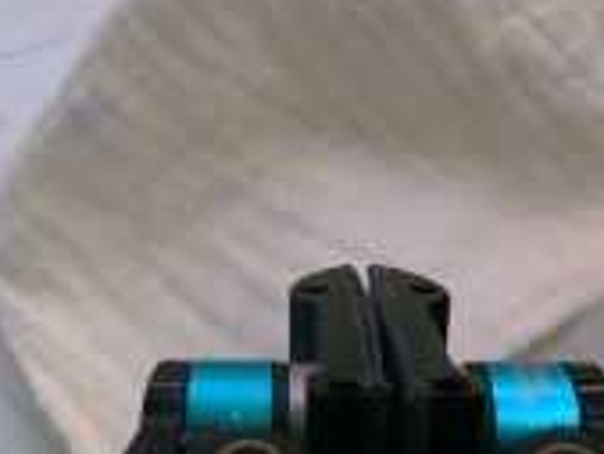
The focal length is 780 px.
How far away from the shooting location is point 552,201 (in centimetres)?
17.8

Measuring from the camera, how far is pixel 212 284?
0.17 meters

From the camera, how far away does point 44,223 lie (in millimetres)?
174

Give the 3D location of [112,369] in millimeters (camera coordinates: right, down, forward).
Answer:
(-41, 31, 165)

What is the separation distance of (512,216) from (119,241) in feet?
0.29

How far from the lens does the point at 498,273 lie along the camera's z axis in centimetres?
17.3

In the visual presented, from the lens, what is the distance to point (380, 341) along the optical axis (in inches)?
3.75

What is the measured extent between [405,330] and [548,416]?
1.8cm

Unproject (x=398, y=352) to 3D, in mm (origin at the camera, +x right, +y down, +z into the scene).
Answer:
(11, 14, 86)

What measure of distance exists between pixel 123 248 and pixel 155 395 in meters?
0.10

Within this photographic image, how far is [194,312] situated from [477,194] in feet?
0.23

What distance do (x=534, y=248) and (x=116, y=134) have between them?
96 millimetres

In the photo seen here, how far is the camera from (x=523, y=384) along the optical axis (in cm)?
8.3

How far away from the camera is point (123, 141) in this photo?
0.17 metres

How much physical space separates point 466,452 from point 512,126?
112 millimetres

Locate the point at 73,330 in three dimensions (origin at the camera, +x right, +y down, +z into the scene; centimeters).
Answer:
(-5.1, 2.3, 16.9)

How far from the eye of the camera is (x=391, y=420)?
0.08 m

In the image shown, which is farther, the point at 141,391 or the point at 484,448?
the point at 141,391

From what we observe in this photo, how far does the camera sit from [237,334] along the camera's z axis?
169mm
